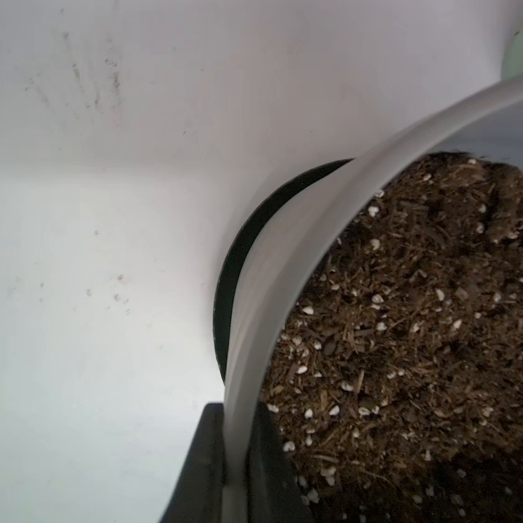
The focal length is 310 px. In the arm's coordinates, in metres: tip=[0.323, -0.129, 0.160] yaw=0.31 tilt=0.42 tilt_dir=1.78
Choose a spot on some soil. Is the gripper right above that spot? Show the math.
Soil: at (440, 386)
Where the gripper would land: (238, 417)
Offset right in the picture: about 0.093 m
Offset up in the picture: about -0.014 m (as if seen from straight overhead; perspective puts the point's pixel above the landing spot)
Picture right, in the arm's axes = (cos(yaw), sin(yaw)) = (cos(0.31), sin(0.31)) = (0.952, 0.305)
Picture up, in the arm's axes = (-sin(yaw), cos(yaw)) = (-0.305, 0.952)
Move = offset right * picture right + offset up * picture up = 0.093 * (0.952, 0.305) + (-0.014) * (-0.305, 0.952) = (0.093, 0.015) m
New position = tip + move = (0.323, -0.129) + (0.093, 0.015) = (0.416, -0.114) m
Distance to move = sqrt(0.093^2 + 0.015^2) = 0.094 m
Lined up (within 0.02 m)? 0.094 >= 0.02, so no
